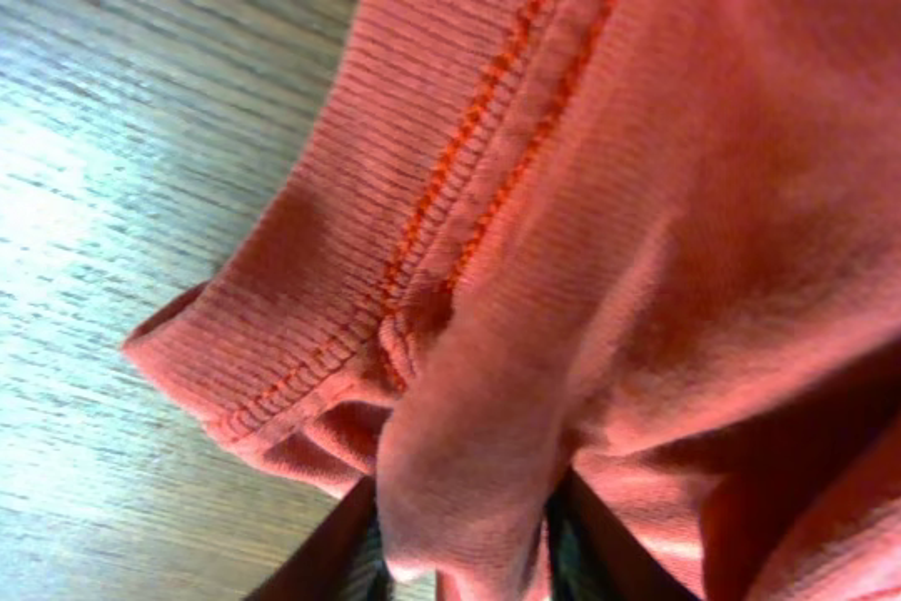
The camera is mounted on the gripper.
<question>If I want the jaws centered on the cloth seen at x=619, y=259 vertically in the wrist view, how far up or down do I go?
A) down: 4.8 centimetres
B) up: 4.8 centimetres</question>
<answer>B</answer>
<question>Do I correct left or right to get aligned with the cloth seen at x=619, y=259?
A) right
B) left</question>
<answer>A</answer>
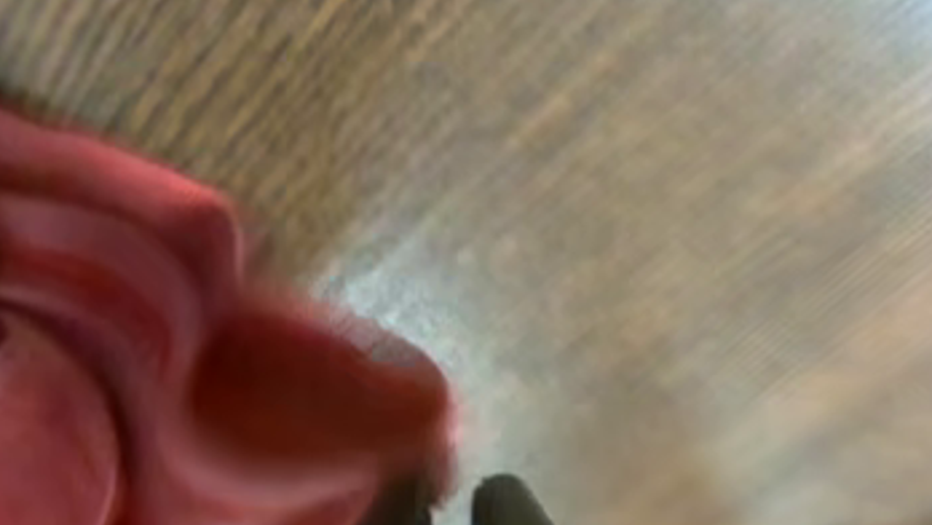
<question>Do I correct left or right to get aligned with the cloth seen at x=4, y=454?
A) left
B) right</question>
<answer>A</answer>
